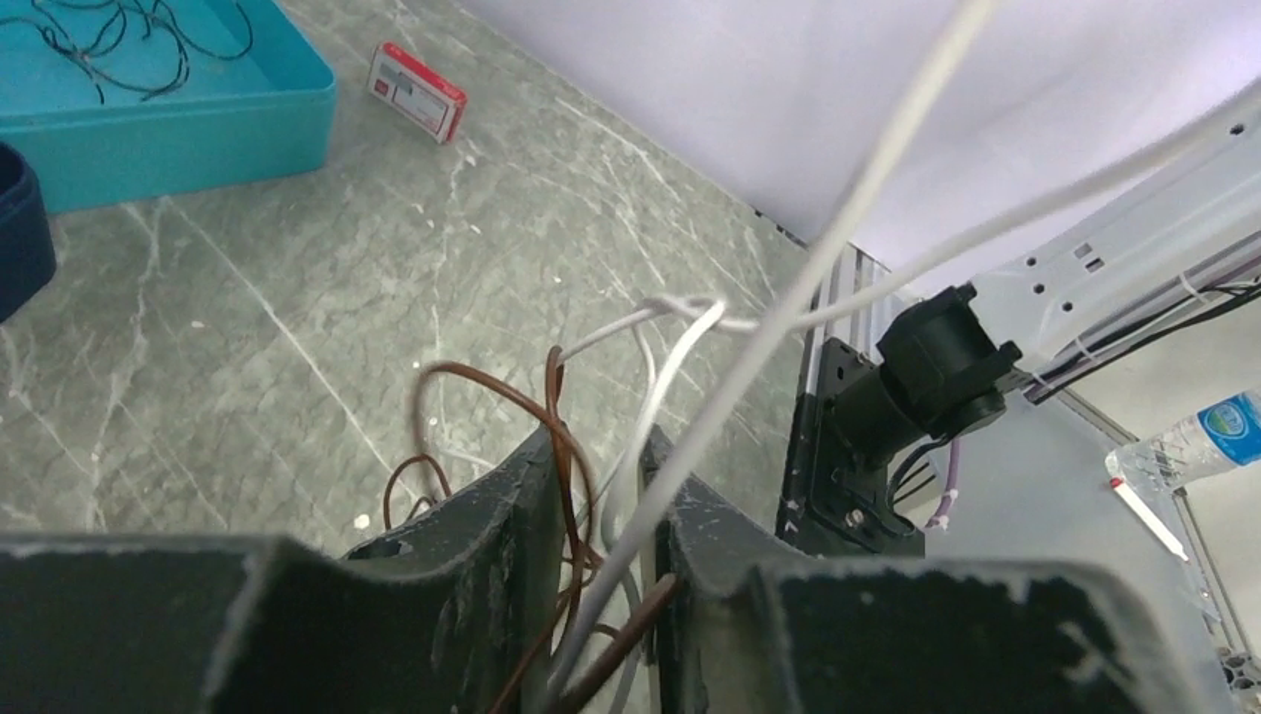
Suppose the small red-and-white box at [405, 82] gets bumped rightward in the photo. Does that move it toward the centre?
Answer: yes
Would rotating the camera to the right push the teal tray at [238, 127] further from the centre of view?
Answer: yes
